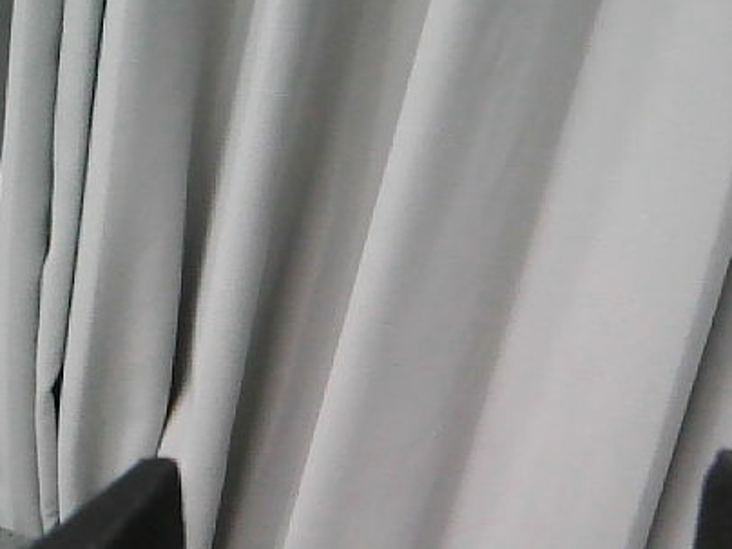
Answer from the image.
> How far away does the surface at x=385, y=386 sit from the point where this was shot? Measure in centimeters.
Approximately 59.6 centimeters.
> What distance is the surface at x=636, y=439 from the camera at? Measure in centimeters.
Approximately 56.4 centimeters.
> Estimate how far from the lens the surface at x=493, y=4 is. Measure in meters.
Approximately 0.532 meters.
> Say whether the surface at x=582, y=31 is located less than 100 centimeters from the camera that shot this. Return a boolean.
True
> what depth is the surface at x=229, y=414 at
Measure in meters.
Approximately 0.624 meters.
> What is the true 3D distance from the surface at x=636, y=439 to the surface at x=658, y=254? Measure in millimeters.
Approximately 122 millimeters.
